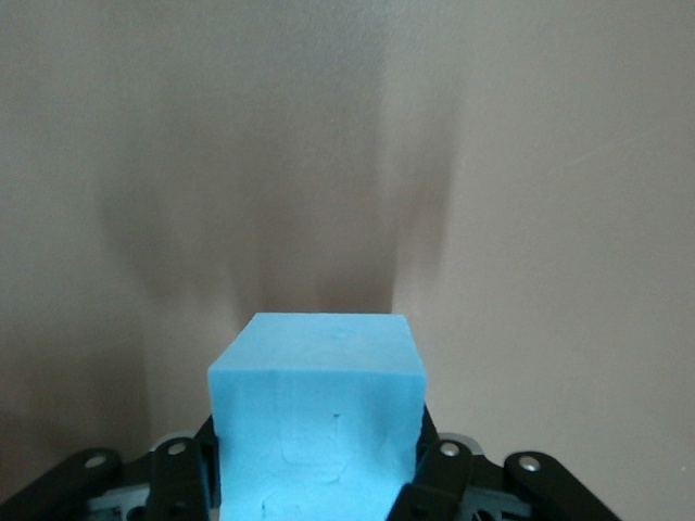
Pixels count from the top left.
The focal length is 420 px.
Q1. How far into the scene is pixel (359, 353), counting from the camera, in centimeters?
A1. About 12.6 cm from the camera.

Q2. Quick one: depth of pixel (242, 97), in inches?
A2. The camera is 6.5 in from pixel (242, 97).

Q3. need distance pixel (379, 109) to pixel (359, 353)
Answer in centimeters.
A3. That's roughly 10.1 cm.

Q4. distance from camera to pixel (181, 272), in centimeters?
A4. 18.3 cm from the camera.

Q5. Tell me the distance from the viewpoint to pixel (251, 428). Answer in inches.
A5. Roughly 4.6 in from the viewpoint.

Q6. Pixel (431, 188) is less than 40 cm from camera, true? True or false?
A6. True

